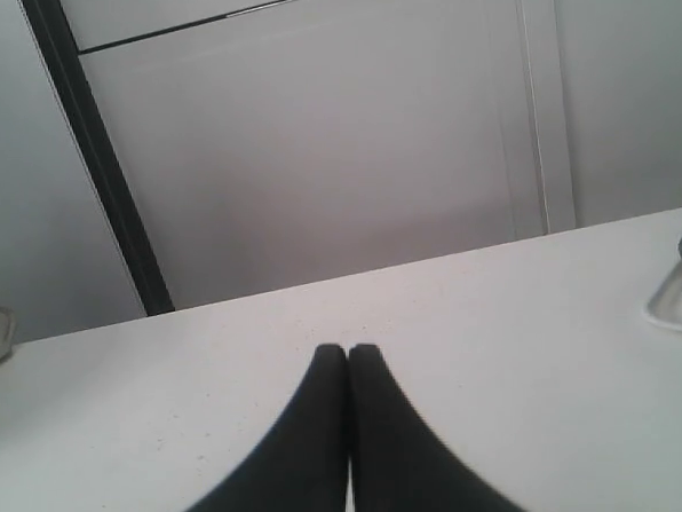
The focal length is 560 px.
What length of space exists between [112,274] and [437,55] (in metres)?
0.743

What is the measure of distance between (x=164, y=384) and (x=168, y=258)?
2.062 feet

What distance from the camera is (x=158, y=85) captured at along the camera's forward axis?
1050 millimetres

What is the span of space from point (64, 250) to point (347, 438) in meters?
1.091

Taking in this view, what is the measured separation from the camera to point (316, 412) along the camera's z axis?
8.8cm

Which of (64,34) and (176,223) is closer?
(64,34)

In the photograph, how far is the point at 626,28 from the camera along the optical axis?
1037mm

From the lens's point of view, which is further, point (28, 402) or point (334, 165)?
point (334, 165)

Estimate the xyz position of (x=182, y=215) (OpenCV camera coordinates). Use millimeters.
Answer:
(-327, -83, 1159)

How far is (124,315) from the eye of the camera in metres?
1.118

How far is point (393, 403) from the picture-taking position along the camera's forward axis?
0.091m

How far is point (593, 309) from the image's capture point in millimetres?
550

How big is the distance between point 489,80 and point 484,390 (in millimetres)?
766

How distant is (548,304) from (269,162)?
688 millimetres

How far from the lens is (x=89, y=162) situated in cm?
103.1

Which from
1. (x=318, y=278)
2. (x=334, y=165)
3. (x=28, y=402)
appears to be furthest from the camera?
(x=318, y=278)

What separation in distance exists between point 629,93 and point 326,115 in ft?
1.920

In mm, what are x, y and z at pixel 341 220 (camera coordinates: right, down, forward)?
(1, -74, 1174)

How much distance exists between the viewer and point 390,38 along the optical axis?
1.032 metres

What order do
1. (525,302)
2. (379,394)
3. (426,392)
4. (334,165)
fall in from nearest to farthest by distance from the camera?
(379,394), (426,392), (525,302), (334,165)

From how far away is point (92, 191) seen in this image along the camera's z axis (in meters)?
1.019

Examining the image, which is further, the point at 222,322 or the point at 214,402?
the point at 222,322

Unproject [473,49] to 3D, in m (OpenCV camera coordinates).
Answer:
(0.248, -0.387, 1.050)
